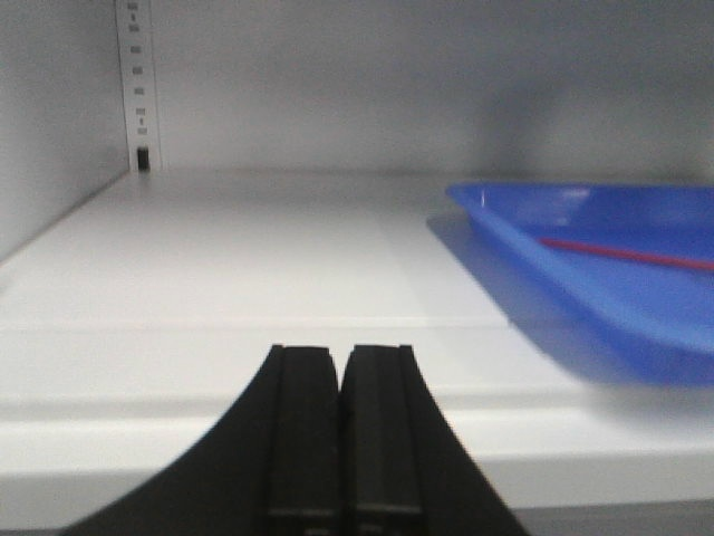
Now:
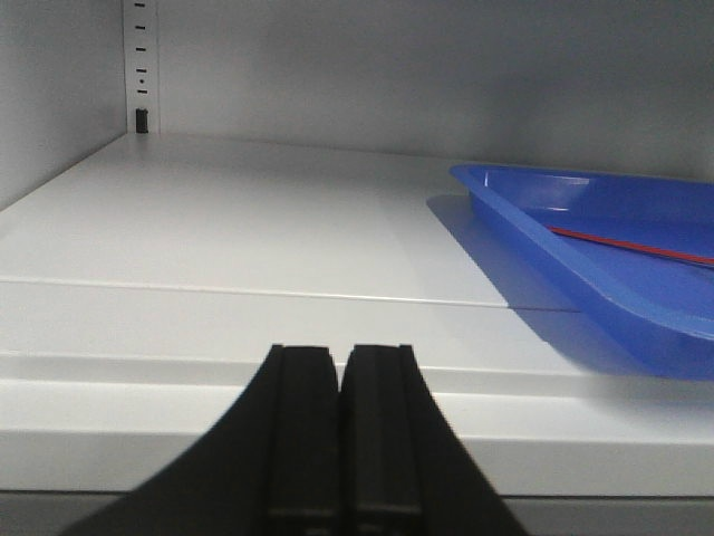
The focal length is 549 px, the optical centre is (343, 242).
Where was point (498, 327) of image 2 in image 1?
[497, 344]
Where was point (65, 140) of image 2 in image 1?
[69, 182]
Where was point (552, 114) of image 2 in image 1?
[547, 128]
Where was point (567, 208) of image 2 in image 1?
[566, 221]
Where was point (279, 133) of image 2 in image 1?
[278, 162]
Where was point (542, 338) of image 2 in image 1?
[542, 353]
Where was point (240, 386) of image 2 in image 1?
hidden
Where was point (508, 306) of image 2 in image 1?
[508, 322]
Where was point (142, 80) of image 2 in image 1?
[141, 121]
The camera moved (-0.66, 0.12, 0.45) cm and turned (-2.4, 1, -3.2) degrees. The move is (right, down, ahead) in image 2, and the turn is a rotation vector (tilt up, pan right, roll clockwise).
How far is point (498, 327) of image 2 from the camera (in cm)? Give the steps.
In image 1: (497, 344)
Lens distortion: small
Corrected for the turn = (497, 344) rotated by (2.4, -1, 3.2) degrees = (480, 328)
Disparity in x = 480 - 498 = -18 px
Pixels from centre = 480 - 343 = 137 px
Depth = (focal length * move right - pixels from centre * move ahead) / disparity = (549 * (-0.66) - 137 * 0.45) / (-18) = (-362.34 - 61.65) / (-18) = -423.99 / (-18) = 23.6 cm
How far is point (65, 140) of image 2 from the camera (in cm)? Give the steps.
In image 1: (69, 182)
Lens distortion: small
Corrected for the turn = (69, 182) rotated by (2.4, -1, 3.2) degrees = (60, 142)
Disparity in x = 60 - 65 = -5 px, too small to triangulate
Depth: about 40.7 cm
